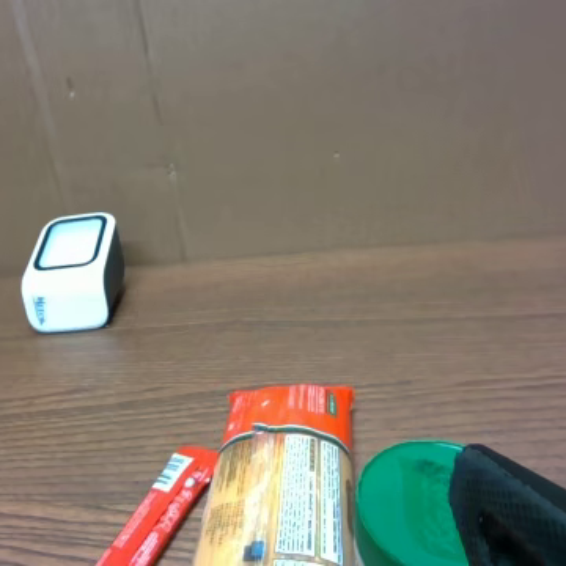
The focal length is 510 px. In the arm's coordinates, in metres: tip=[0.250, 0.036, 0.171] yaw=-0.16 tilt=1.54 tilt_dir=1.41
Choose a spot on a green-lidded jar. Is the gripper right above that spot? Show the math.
Green-lidded jar: pixel (420, 503)
Spot straight below the gripper: below the image
Error right in the image: about 0.067 m
Error up in the image: about 0.064 m
Image right, in the arm's axes = (cos(yaw), sin(yaw)) = (cos(-0.16), sin(-0.16)) = (0.987, -0.159)
Image up, in the arm's axes = (-sin(yaw), cos(yaw)) = (0.159, 0.987)
Move = error right * image right + error up * image up = 0.067 * (0.987, -0.159) + 0.064 * (0.159, 0.987) = (0.076, 0.053) m
Target = tip + move = (0.250, 0.036) + (0.076, 0.053) = (0.326, 0.089) m
Length of the move = sqrt(0.076^2 + 0.053^2) = 0.093 m
Lined up (within 0.02 m)? 0.093 >= 0.02, so no
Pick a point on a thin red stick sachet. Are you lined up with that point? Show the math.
Thin red stick sachet: pixel (164, 511)
Spot straight below the gripper: below the image
Error right in the image: about -0.053 m
Error up in the image: about 0.136 m
Image right, in the arm's axes = (cos(yaw), sin(yaw)) = (cos(-0.16), sin(-0.16)) = (0.987, -0.159)
Image up, in the arm's axes = (-sin(yaw), cos(yaw)) = (0.159, 0.987)
Move = error right * image right + error up * image up = -0.053 * (0.987, -0.159) + 0.136 * (0.159, 0.987) = (-0.031, 0.143) m
Target = tip + move = (0.250, 0.036) + (-0.031, 0.143) = (0.219, 0.179) m
Length of the move = sqrt((-0.031)^2 + 0.143^2) = 0.146 m
Lined up (within 0.02 m)? 0.146 >= 0.02, so no
